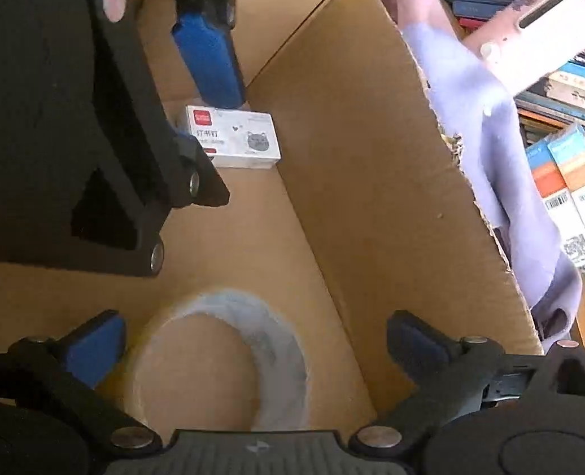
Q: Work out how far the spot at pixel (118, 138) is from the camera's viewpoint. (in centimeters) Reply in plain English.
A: From where the picture was taken, the spot at pixel (118, 138) is about 7.4 cm away.
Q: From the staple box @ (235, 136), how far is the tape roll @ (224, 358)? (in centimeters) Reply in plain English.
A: Measured in 3D, the distance from the staple box @ (235, 136) to the tape roll @ (224, 358) is 12.0 cm.
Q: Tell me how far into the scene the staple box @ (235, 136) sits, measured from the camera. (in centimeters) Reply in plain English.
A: Along the camera's viewing axis, the staple box @ (235, 136) is 22.9 cm out.
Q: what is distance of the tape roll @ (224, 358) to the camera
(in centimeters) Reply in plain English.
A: Seen from the camera, the tape roll @ (224, 358) lies at a depth of 20.2 cm.
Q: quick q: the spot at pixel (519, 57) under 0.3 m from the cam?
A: no
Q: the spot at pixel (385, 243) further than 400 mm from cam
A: no
